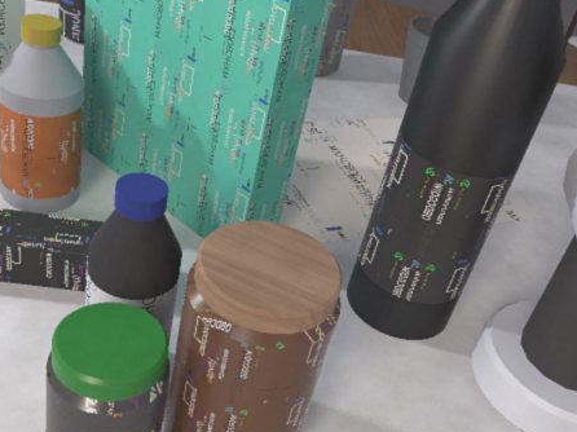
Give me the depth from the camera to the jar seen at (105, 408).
361 mm.
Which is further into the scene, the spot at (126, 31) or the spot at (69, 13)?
The spot at (69, 13).
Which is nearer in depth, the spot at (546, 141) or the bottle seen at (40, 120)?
The bottle seen at (40, 120).
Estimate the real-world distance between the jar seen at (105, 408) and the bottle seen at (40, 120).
292 mm.
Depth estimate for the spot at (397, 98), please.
956 mm.
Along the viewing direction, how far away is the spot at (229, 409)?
402 mm.
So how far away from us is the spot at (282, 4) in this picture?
502 mm.
